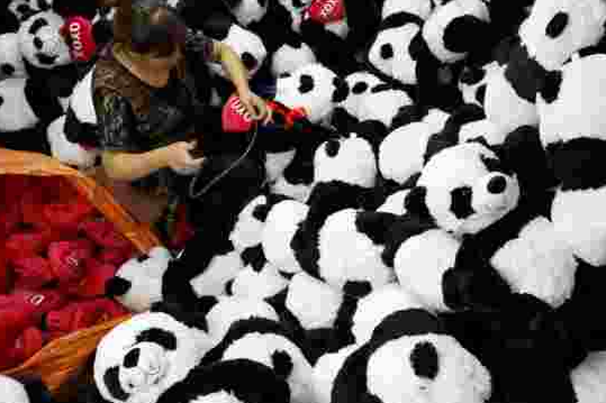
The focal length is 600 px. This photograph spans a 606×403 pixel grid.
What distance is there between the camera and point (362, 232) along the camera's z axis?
1389 mm

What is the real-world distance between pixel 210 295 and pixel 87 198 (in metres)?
0.54

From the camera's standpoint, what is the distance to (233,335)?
4.42 feet

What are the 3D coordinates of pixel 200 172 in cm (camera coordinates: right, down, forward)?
(-34, -10, 204)

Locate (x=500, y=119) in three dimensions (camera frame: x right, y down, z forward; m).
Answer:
(0.39, -0.16, 1.16)

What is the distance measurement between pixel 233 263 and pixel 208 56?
0.72 metres

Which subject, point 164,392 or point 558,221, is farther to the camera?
point 164,392

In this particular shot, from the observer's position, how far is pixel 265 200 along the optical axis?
6.24ft

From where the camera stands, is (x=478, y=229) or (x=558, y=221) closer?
(x=558, y=221)

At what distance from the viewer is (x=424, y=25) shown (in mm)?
1806

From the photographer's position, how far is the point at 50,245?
2.05 m

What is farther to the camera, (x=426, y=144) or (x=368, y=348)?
(x=426, y=144)

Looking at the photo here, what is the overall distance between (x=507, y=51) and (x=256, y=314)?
2.77ft

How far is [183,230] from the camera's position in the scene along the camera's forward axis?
209 centimetres

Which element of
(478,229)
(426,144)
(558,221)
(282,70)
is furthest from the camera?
(282,70)

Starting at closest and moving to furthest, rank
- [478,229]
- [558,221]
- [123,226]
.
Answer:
[558,221], [478,229], [123,226]

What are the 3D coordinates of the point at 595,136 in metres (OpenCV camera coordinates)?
(0.45, -0.10, 0.88)

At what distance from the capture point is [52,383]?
5.56ft

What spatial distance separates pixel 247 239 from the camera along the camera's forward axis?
1869mm

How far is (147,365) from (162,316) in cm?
18

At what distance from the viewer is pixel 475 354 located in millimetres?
1023

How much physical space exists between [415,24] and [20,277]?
154cm

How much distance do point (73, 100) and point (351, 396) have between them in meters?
1.52
